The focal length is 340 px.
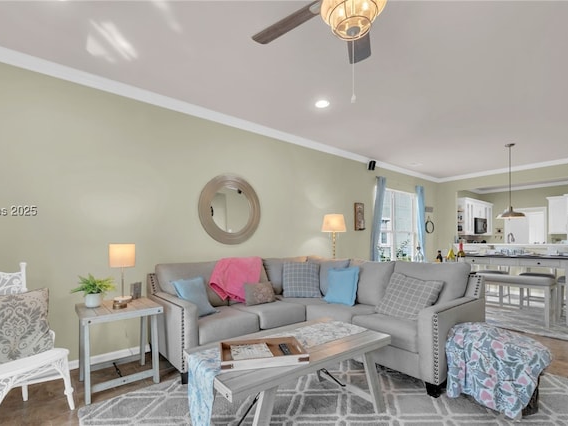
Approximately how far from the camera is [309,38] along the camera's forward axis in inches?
101

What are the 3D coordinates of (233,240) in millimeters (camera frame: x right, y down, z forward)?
(-636, 345, 4210)

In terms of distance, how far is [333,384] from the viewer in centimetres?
267

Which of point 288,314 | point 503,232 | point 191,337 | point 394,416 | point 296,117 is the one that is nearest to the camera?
point 394,416

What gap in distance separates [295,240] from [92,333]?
9.23ft

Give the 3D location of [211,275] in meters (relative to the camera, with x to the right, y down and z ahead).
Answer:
(-0.77, 0.66, 3.56)

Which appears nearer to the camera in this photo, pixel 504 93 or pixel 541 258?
pixel 504 93

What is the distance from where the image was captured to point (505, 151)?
18.8ft

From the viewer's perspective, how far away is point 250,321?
3084 mm

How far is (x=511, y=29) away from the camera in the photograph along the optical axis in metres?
2.45

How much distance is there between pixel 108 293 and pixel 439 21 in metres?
3.61

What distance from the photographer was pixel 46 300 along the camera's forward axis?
2419 millimetres

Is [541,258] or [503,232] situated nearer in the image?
[541,258]

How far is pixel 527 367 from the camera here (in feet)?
7.24

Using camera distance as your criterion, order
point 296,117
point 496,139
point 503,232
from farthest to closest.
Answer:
point 503,232 > point 496,139 > point 296,117

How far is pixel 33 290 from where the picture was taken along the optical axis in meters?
2.60

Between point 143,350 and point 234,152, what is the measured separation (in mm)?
2456

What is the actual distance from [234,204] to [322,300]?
160 centimetres

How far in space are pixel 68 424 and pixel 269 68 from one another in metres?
3.06

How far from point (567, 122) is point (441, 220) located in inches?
159

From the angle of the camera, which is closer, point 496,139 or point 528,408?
point 528,408

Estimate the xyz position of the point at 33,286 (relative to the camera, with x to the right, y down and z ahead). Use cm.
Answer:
(-213, 62, 282)

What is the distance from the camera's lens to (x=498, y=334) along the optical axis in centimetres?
243
